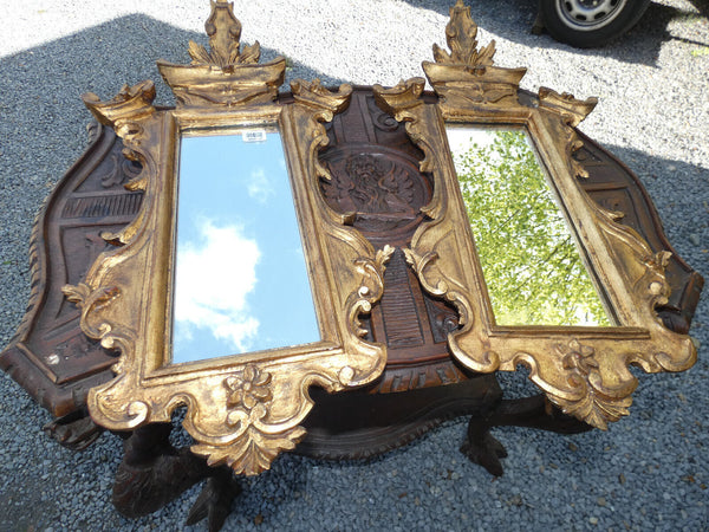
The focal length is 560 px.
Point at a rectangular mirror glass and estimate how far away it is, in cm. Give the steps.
Location: (238, 247)
Endpoints: (231, 129), (242, 351)
Size in the image = √((242 - 231)² + (351 - 129)²) = 222 px
Physical size ≈ 43.0 cm
Distance = focal length × physical size / size in the image = 560 × 43.0 / 222 = 108.5 cm
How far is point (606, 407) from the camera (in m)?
0.903
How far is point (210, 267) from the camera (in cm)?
106.1
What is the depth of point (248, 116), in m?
1.247
